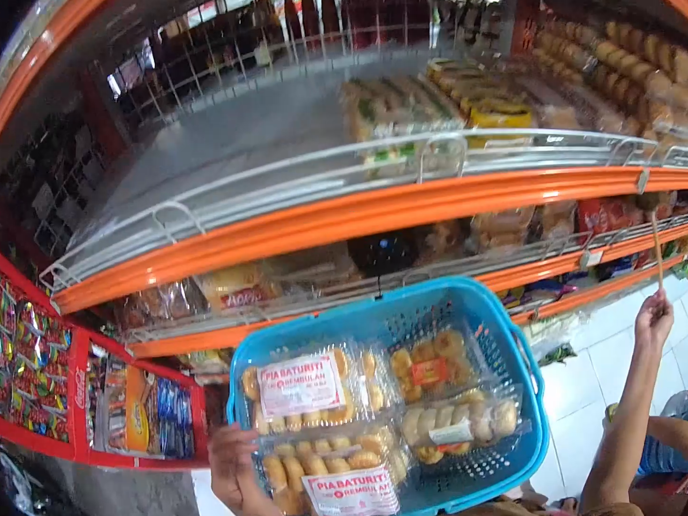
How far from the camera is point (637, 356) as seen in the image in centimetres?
23.2

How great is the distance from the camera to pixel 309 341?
16.32 inches

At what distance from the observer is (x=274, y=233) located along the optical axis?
251 mm

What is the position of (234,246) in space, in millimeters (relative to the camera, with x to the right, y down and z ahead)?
(-101, -10, 253)

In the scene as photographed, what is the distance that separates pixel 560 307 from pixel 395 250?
645 millimetres

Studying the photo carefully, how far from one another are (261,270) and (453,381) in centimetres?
31.0

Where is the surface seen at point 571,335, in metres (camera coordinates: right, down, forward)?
(0.722, 0.252, 0.700)

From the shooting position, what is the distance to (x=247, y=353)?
385 mm

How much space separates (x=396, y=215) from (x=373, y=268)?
0.134 metres

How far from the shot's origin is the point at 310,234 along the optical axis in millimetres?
254

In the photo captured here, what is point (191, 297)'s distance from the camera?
40.1 centimetres

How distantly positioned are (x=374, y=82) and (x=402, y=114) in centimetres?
8.1

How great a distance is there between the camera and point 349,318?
0.394m

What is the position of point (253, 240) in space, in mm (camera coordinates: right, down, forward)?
(-81, -15, 252)

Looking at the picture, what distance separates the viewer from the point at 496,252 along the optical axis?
1.197 ft

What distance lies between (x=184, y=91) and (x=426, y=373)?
29.95 inches

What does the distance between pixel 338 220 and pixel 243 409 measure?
0.949 ft

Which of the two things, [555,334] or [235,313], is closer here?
[235,313]

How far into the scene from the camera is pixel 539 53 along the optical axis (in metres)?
0.362
